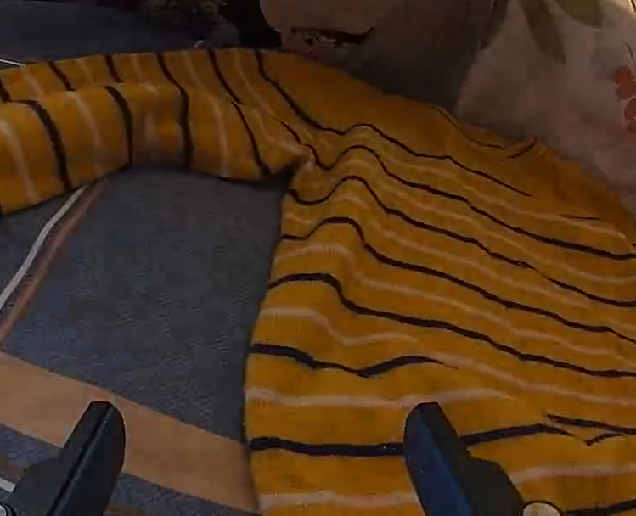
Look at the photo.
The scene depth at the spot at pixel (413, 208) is 320 mm.
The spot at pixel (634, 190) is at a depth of 497 mm.
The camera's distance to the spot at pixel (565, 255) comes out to 369 mm.
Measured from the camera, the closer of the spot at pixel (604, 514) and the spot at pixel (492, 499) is the spot at pixel (492, 499).
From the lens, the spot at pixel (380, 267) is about 265 mm away.
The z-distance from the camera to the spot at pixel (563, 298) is 328 mm.
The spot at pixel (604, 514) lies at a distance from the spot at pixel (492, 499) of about 159 mm.
